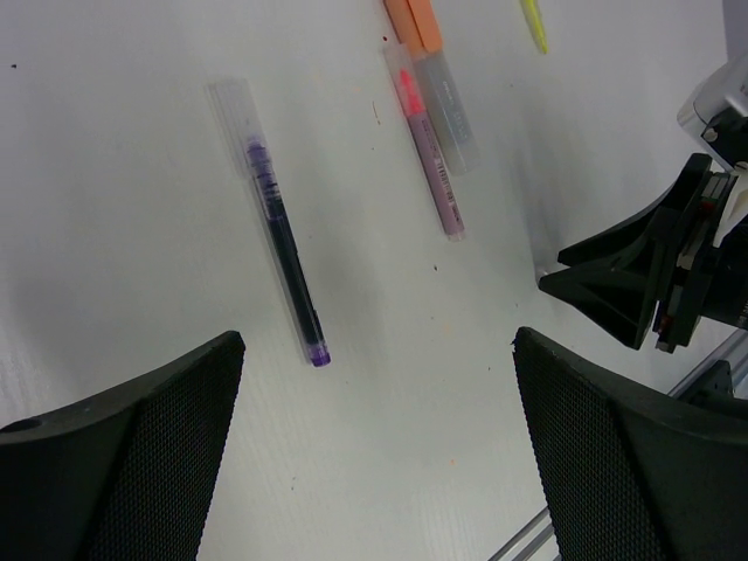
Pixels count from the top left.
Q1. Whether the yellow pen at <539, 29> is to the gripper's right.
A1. Yes.

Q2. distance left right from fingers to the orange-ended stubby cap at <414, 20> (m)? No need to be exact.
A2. 0.02 m right.

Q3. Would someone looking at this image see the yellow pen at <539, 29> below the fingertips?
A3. No.

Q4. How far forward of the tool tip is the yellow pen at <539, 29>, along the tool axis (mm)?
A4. About 281 mm.

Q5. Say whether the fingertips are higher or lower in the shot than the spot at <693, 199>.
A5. Lower.

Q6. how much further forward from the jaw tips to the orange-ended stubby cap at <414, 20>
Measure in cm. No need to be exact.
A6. About 20 cm.

